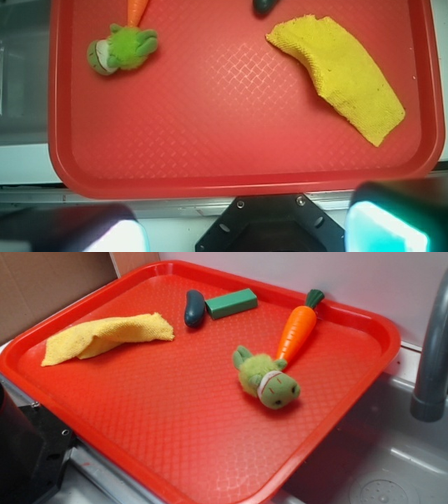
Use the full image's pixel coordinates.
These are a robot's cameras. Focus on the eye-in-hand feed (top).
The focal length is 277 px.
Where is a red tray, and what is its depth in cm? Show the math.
Pixel: (246, 163)
Edge pixels: (50, 60), (436, 60)
Apparent size = 436 - 50 = 386 px
Real size ≈ 39.5 cm
Depth = focal length * real size / apparent size = 277 * 39.5 / 386 = 28.3 cm
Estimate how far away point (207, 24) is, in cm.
28.2
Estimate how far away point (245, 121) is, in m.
0.277
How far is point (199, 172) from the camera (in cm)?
27.3
